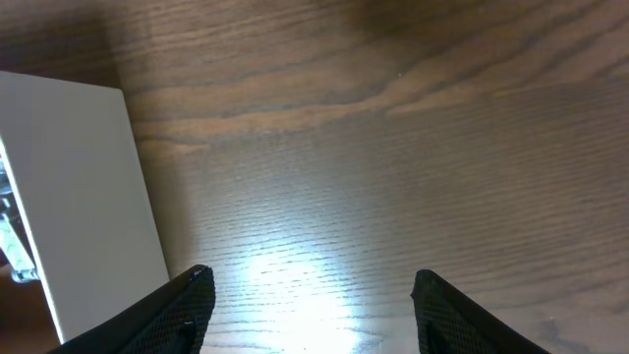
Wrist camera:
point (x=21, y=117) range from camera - 16.6 centimetres
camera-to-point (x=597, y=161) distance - 22.7 centimetres
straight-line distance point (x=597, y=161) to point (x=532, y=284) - 10.2 centimetres
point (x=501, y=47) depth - 22.2 centimetres
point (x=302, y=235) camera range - 25.6 centimetres
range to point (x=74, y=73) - 25.4 centimetres
